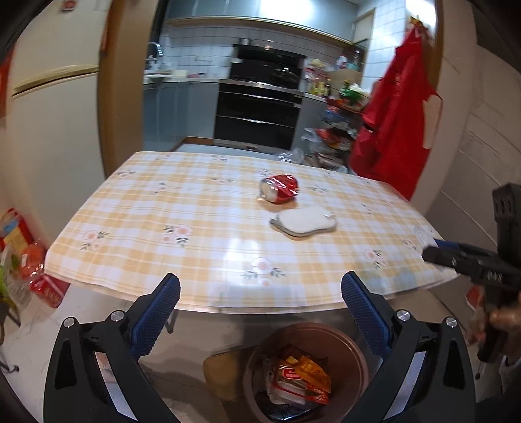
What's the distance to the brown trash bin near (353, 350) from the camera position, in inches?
13.1 inches
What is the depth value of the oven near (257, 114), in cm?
197.5 centimeters
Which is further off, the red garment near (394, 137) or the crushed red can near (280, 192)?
the red garment
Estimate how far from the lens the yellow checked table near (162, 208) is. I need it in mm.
426 millimeters
